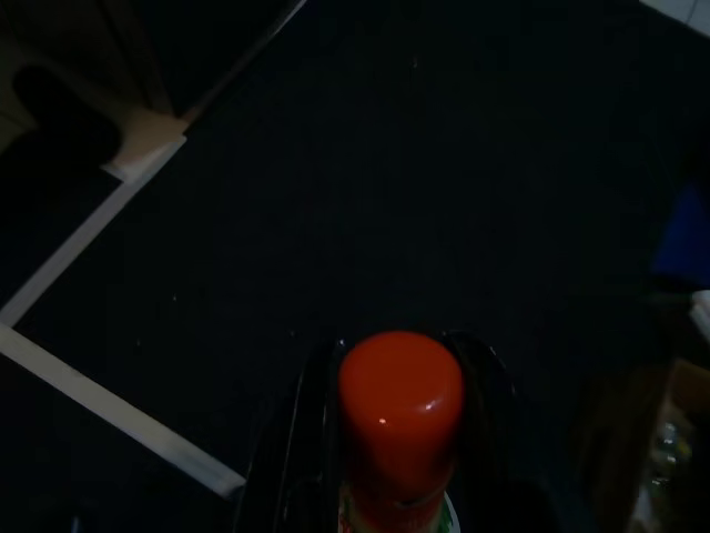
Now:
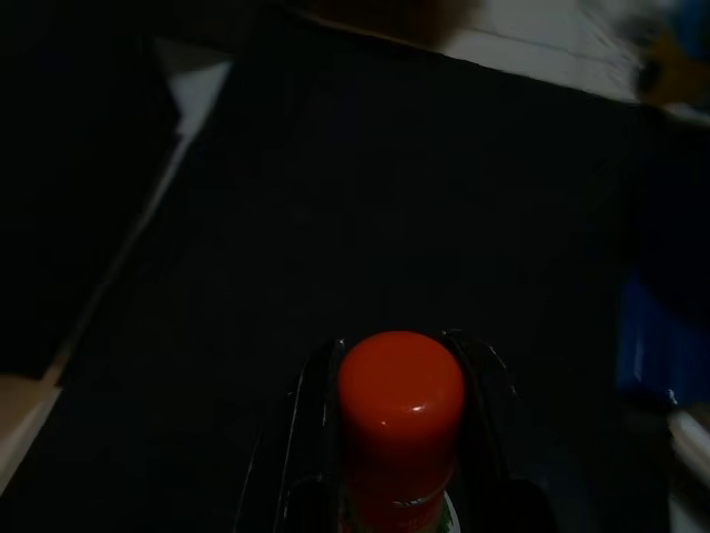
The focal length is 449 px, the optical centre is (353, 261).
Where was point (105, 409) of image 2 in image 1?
[220, 160]
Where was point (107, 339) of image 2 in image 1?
[230, 109]
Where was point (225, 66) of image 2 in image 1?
out of view
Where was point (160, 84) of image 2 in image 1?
out of view
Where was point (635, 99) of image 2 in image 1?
out of view
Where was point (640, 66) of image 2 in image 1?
out of view
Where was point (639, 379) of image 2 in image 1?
[675, 264]
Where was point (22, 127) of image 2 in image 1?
out of view
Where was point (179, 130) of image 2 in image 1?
out of view
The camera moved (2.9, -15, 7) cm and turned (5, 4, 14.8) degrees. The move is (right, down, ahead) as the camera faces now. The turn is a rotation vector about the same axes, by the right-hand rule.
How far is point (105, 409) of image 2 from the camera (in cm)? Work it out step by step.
Same point in image 1: (220, 160)
Lens distortion: small
Corrected for the turn = (220, 160) rotated by (-5, -4, -14.8) degrees = (170, 240)
Shift in y = 240 - 409 = -169 px
Pixels from centre = 240 - 261 = -21 px
Depth = (focal length * move down - pixels from centre * move ahead) / shift = (449 * (-15) - (-21) * 7) / (-169) = (-6735 - (-147)) / (-169) = -6588 / (-169) = 39.0 cm
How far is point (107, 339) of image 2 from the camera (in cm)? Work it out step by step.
Same point in image 1: (230, 109)
Lens distortion: small
Corrected for the turn = (230, 109) rotated by (-5, -4, -14.8) degrees = (169, 188)
Shift in y = 188 - 339 = -151 px
Pixels from centre = 188 - 261 = -73 px
Depth = (focal length * move down - pixels from centre * move ahead) / shift = (449 * (-15) - (-73) * 7) / (-151) = (-6735 - (-511)) / (-151) = -6224 / (-151) = 41.2 cm
